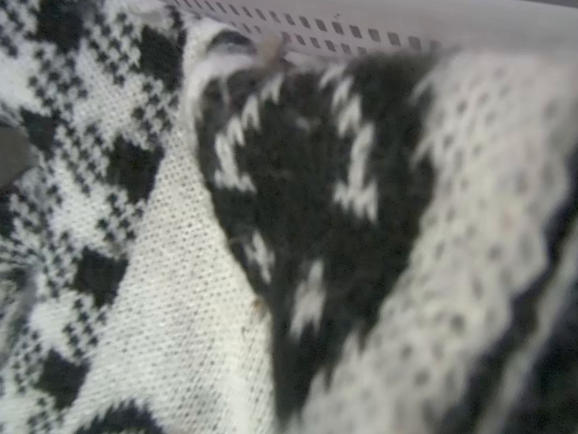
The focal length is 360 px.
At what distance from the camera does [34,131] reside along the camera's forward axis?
15.3 cm

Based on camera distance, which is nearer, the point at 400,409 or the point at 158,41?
the point at 400,409

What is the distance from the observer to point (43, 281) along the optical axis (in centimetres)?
16.0

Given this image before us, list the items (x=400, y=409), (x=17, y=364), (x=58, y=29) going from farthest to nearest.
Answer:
(x=17, y=364), (x=58, y=29), (x=400, y=409)

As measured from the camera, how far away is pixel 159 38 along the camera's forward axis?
14.1 cm

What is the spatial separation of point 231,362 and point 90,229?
0.236ft

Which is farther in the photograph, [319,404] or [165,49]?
[165,49]

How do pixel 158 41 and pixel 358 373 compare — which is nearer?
pixel 358 373

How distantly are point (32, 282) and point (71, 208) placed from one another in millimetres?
37

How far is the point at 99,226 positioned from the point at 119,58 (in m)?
0.060

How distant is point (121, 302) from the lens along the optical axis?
5.61 inches

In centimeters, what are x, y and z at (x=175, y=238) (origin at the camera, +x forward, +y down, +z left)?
(13.4, 0.6, 3.8)

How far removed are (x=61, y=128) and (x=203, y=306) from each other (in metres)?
0.087

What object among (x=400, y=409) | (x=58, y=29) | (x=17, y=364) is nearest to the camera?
(x=400, y=409)

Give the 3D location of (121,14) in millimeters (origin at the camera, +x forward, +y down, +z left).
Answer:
(153, -76, 66)

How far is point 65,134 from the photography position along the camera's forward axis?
0.154 m

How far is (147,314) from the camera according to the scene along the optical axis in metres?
0.137

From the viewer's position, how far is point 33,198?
157mm

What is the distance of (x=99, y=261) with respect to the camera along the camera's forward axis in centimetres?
15.0

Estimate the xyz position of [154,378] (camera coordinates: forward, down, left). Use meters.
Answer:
(0.133, 0.050, 0.043)

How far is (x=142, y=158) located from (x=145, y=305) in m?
0.049

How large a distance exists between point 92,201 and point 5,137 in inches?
1.53

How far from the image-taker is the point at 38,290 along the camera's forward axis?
16.3cm
